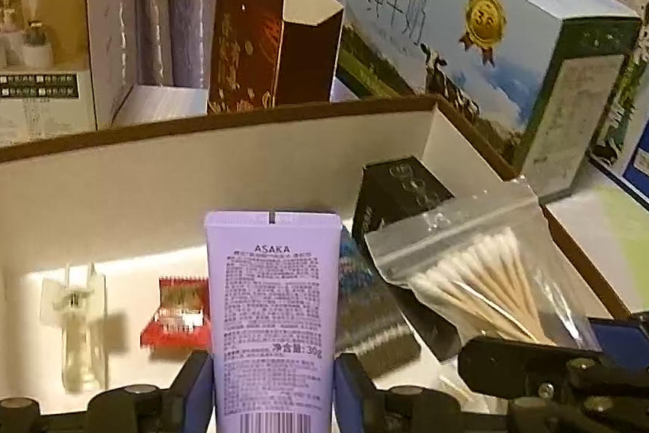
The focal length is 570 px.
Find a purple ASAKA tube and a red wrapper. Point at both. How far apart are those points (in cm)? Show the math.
Purple ASAKA tube: at (273, 323), depth ≈ 15.4 cm
Red wrapper: at (177, 315), depth ≈ 34.7 cm
Offset in the image plane ≈ 6.7 cm
Depth offset = 34.7 - 15.4 = 19.3 cm
Total distance = √(offset in the image plane² + depth offset²) = √(6.7² + 19.3²) = 20.4 cm
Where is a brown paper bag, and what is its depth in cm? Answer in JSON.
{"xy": [269, 41], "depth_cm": 41.6}
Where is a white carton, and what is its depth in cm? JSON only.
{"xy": [33, 33], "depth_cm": 38.1}
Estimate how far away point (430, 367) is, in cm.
36.5
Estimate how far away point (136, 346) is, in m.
0.36
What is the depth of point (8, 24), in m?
0.37
